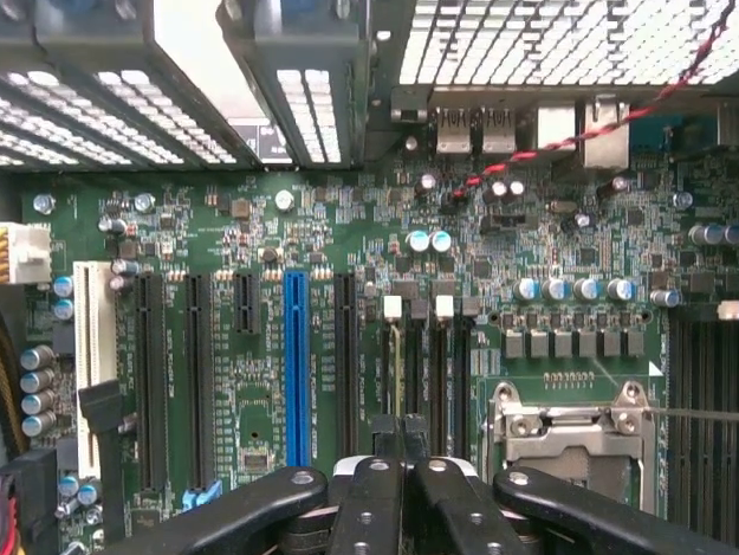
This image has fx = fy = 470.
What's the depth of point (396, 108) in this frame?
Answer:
approx. 17 centimeters
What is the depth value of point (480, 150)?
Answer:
approx. 19 centimeters
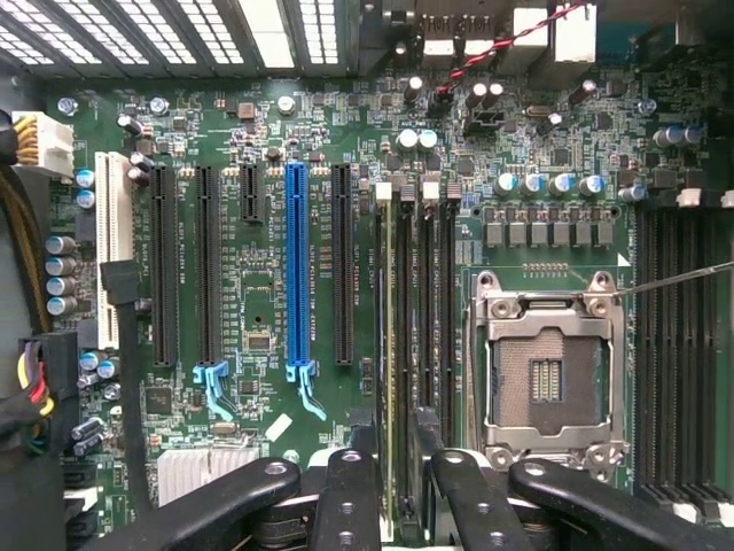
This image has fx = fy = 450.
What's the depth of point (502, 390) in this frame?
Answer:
approx. 21 centimeters
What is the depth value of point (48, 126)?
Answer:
approx. 19 centimeters
